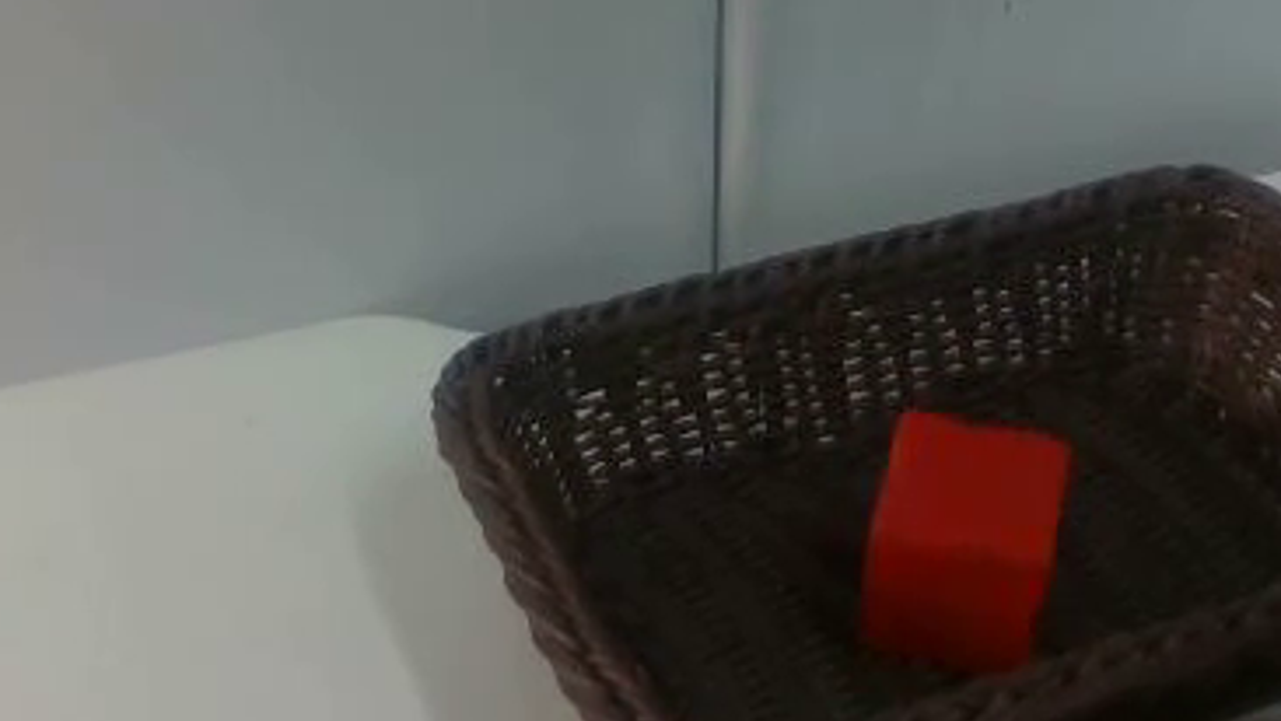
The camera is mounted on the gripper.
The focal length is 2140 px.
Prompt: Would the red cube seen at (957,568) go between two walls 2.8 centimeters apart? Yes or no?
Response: no

